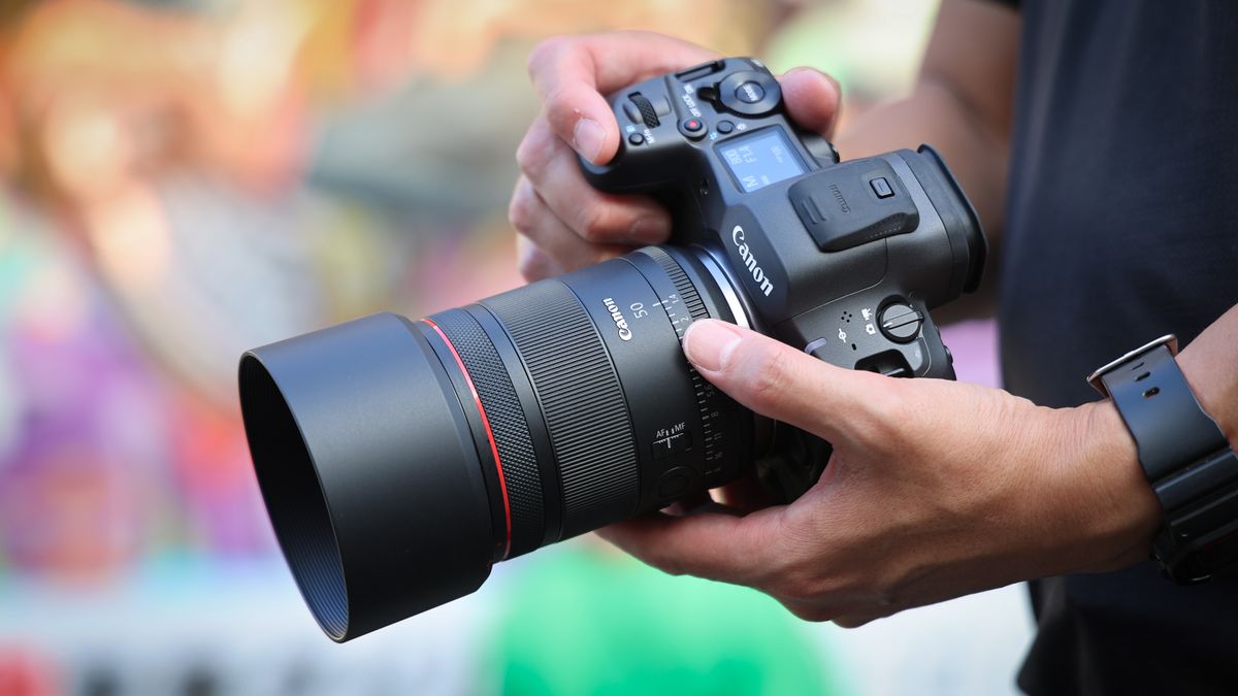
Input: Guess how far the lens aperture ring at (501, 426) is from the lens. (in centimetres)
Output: Roughly 48.9 centimetres
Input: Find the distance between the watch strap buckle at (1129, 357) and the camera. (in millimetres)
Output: Roughly 473 millimetres
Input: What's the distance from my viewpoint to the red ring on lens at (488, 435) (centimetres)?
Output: Roughly 48.6 centimetres
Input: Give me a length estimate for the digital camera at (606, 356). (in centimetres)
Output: Roughly 23.0 centimetres
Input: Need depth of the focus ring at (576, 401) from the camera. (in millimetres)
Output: Roughly 496 millimetres
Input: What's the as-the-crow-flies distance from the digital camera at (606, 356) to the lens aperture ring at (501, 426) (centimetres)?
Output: Roughly 3.9 centimetres
